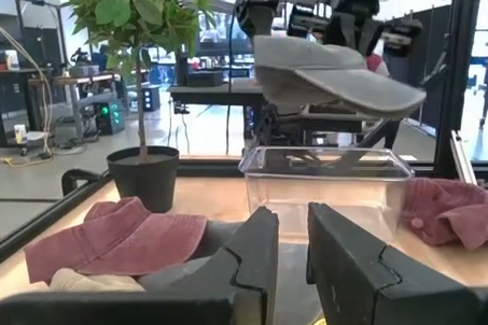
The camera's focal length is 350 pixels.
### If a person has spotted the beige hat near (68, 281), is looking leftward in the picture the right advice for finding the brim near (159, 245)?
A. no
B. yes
A

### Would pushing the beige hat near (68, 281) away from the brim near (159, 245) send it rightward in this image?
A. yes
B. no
B

